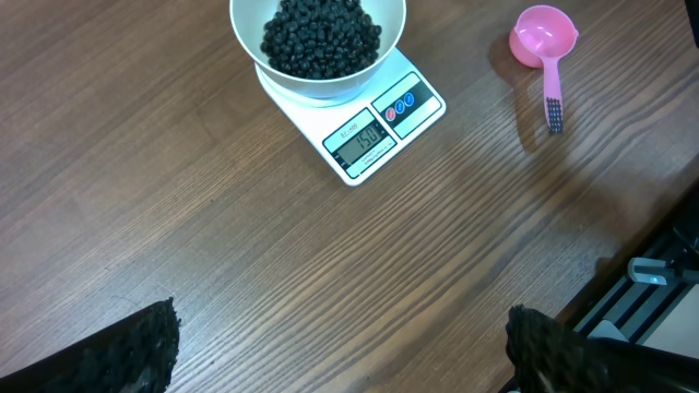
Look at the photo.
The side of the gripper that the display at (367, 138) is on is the right.
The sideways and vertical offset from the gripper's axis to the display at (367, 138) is 2 cm right and 4 cm down.
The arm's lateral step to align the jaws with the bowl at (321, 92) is 3 cm left.
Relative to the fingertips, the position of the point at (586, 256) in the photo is higher.
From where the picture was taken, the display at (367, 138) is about 40 cm away.
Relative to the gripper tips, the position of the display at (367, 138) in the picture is higher.
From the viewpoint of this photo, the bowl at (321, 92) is 35 cm away.
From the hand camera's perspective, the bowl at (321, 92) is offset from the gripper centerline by 1 cm up.
